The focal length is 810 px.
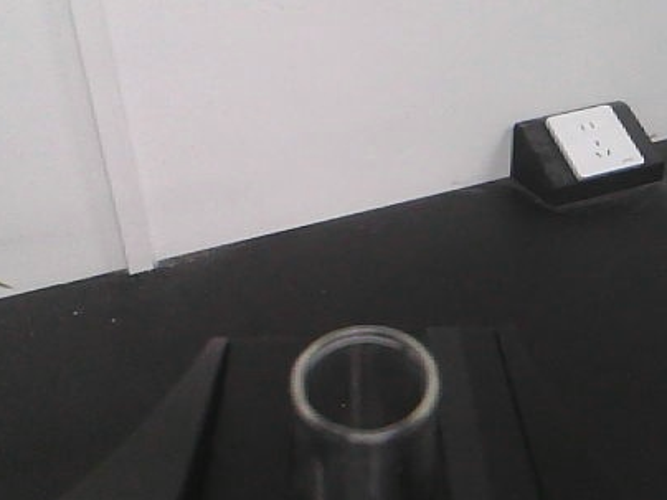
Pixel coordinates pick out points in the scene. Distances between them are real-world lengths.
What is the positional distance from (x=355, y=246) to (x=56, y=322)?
29.1cm

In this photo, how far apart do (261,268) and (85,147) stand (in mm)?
202

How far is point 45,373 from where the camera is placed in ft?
2.283

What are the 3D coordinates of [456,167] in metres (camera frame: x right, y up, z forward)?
(0.139, 0.093, 0.913)

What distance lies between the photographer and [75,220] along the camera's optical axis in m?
0.786

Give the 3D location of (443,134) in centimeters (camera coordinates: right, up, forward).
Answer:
(12.1, 12.7, 88.7)

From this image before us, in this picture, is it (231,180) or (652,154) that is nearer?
(231,180)

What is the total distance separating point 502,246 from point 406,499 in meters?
0.741

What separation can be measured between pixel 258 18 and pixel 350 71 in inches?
4.39

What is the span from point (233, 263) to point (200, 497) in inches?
29.00

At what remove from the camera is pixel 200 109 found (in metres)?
0.777

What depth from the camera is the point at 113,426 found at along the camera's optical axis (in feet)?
2.088

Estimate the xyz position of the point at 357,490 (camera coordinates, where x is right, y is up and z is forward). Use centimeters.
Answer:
(0.3, -2.6, 9.0)

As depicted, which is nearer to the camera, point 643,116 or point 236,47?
point 236,47

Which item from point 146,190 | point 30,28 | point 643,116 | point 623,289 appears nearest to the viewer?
point 30,28

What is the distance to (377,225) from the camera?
0.867 meters

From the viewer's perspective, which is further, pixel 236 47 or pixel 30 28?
pixel 236 47

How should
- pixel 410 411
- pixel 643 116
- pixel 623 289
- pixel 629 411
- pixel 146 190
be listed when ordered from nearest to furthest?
1. pixel 410 411
2. pixel 629 411
3. pixel 623 289
4. pixel 146 190
5. pixel 643 116

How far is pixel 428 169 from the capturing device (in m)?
0.902

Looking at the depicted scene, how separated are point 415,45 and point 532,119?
182mm

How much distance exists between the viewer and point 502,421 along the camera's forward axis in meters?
0.099

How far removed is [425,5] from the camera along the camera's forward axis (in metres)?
0.806

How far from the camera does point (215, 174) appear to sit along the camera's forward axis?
81.4cm
